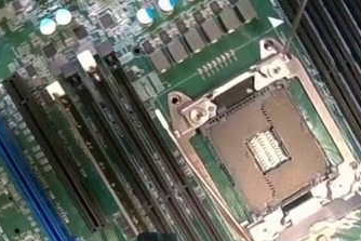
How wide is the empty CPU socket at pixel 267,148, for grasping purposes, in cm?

4.8 centimeters.

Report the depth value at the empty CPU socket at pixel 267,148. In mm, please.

224 millimeters.

